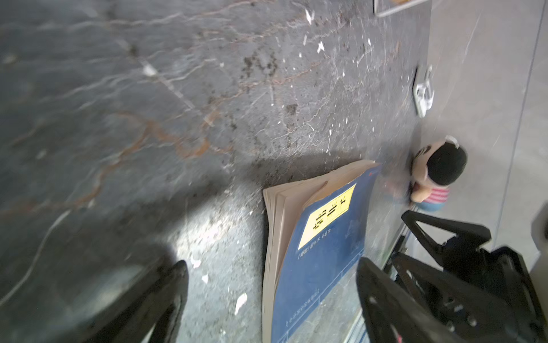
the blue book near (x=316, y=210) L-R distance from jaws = 0.033m right
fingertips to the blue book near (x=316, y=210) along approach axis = 0.049m
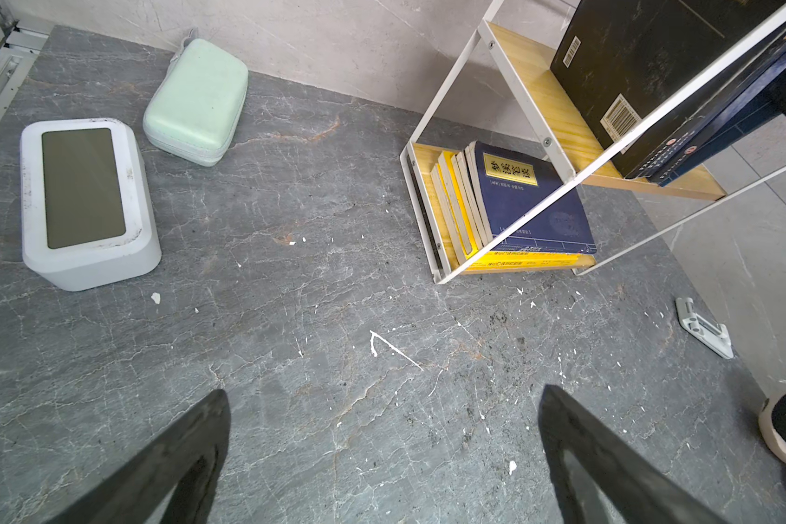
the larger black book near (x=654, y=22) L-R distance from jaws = 0.201m right
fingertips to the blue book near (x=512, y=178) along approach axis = 0.331m
